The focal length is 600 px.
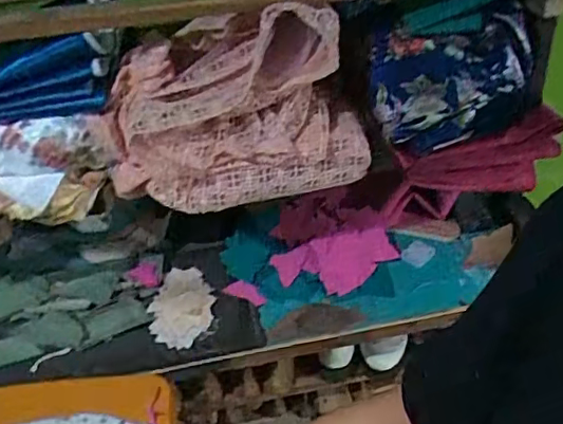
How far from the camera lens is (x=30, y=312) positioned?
95.6 centimetres

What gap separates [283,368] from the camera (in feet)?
3.469

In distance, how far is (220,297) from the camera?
3.124 feet

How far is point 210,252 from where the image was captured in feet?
3.474

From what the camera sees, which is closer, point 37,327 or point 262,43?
point 262,43

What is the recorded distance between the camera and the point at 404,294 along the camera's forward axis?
95.3 centimetres

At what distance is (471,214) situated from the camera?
1.041 m

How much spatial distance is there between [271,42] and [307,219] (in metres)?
0.415

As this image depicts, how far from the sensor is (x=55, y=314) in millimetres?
935

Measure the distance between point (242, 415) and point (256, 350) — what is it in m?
0.418

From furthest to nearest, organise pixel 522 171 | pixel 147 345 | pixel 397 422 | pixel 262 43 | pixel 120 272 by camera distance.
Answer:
pixel 120 272, pixel 147 345, pixel 522 171, pixel 262 43, pixel 397 422

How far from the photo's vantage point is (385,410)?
0.426 metres

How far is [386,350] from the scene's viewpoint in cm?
105.9

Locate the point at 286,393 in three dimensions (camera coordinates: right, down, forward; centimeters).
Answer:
(1.0, 33.4, 109.7)

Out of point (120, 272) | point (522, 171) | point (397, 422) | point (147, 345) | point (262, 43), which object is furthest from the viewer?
point (120, 272)

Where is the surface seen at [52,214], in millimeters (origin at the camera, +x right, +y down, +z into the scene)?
(-295, 3, 781)

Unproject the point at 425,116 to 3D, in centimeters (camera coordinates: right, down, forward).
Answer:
(17.8, -11.8, 73.4)

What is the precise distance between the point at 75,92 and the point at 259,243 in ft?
1.420

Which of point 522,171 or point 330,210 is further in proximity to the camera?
point 330,210

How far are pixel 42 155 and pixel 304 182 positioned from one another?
32.3 centimetres

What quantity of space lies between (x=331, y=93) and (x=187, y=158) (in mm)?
206

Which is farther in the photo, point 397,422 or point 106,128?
point 106,128

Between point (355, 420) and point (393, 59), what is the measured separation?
1.598 ft
